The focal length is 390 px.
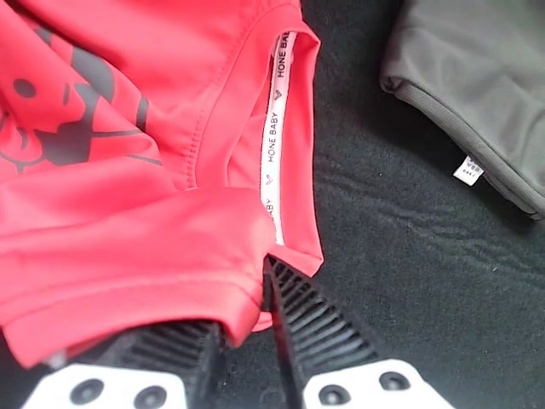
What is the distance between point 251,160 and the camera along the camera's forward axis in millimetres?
192

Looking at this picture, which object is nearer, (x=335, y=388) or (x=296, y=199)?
(x=335, y=388)

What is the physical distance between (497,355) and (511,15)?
20.9 centimetres

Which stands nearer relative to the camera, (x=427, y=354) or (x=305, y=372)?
(x=305, y=372)

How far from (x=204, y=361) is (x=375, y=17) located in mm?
219

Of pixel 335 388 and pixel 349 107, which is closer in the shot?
pixel 335 388

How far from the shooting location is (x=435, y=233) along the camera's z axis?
23.6 cm

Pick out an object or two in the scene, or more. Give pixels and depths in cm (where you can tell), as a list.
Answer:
- grey shirt [477,77]: 21.2 cm
- red shirt [129,221]
- white neck label strip [274,128]: 19.5 cm

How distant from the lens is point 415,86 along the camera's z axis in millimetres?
199

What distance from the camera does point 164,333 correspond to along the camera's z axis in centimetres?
9.2

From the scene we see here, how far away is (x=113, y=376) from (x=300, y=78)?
0.518 feet

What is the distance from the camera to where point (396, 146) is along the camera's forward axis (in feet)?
0.759

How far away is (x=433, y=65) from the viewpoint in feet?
0.666

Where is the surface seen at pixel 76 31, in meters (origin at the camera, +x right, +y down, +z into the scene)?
(-0.078, -0.068, 0.159)

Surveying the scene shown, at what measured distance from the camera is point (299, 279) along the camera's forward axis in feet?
0.379

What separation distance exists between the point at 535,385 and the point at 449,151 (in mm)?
165

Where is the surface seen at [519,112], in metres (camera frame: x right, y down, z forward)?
(0.144, -0.049, 0.222)

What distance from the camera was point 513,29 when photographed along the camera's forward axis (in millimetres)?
227
